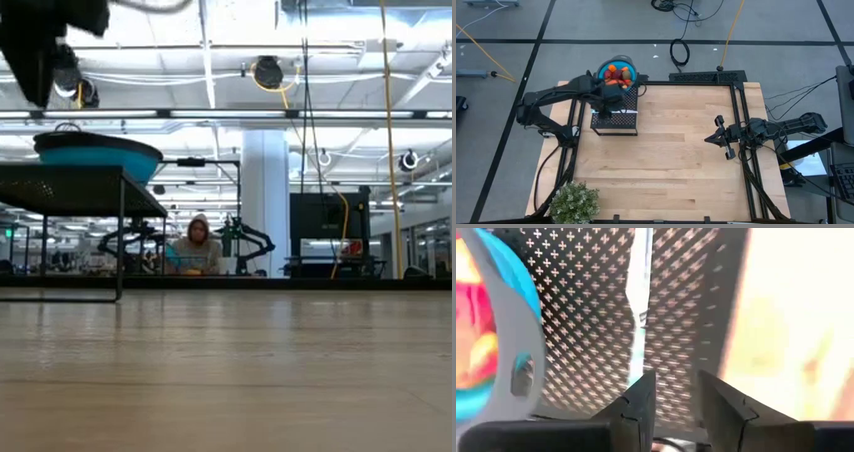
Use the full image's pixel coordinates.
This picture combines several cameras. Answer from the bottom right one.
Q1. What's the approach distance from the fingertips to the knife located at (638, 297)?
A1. 8.1 cm

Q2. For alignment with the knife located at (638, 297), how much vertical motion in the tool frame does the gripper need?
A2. Up by 3.2 cm

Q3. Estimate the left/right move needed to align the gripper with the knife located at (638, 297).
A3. Left by 2.7 cm

